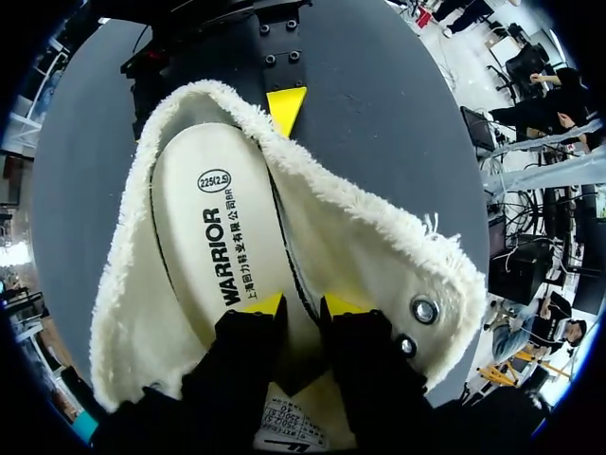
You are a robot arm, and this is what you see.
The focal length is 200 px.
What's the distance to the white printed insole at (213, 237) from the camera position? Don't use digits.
ninety-one millimetres
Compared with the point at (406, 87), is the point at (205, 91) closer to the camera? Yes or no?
yes
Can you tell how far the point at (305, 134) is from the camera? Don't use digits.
one hundred twenty millimetres
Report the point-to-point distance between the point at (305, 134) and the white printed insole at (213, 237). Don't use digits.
eighty-four millimetres
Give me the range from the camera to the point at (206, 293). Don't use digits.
eighty-eight millimetres
